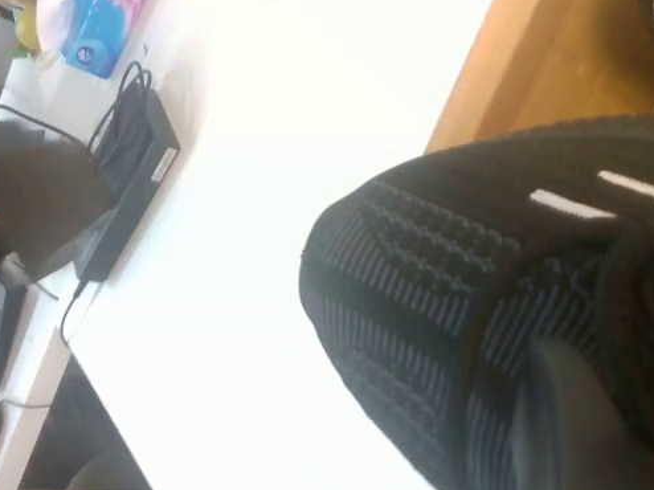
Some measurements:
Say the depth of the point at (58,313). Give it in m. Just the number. 0.988
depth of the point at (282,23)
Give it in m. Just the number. 0.744
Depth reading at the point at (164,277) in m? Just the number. 0.798
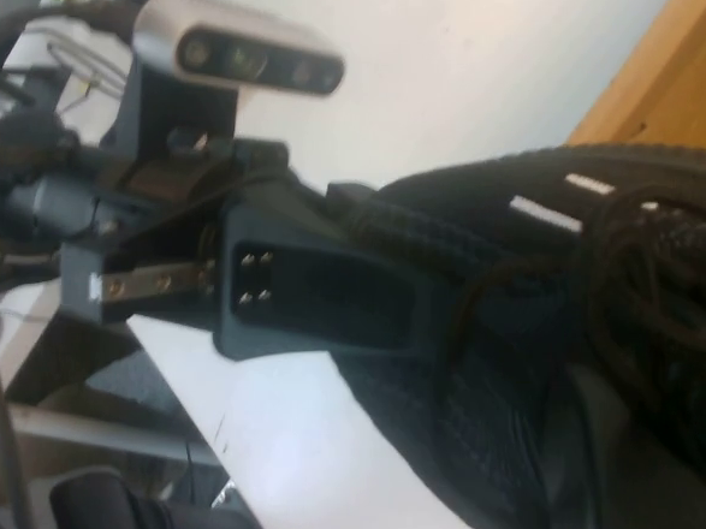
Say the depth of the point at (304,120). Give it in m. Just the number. 0.708
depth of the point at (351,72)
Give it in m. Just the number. 0.690
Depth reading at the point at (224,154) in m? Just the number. 0.242
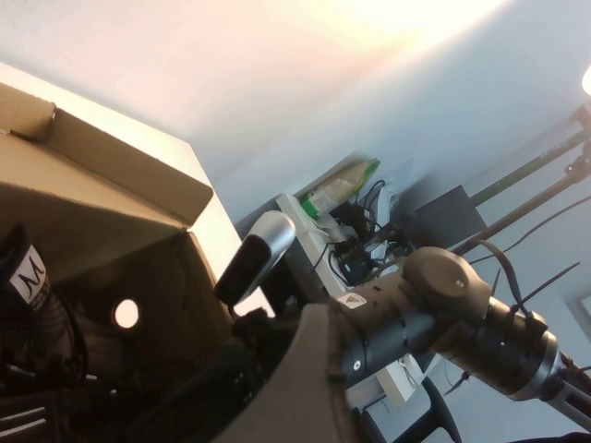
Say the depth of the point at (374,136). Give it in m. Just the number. 1.459
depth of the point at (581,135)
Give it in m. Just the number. 2.472
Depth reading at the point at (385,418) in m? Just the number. 2.176
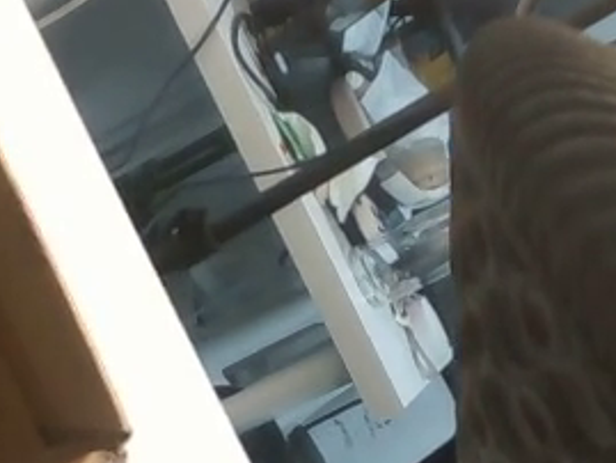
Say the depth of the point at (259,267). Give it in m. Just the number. 2.492
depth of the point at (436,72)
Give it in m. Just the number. 2.134
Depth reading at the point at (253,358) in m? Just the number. 2.629
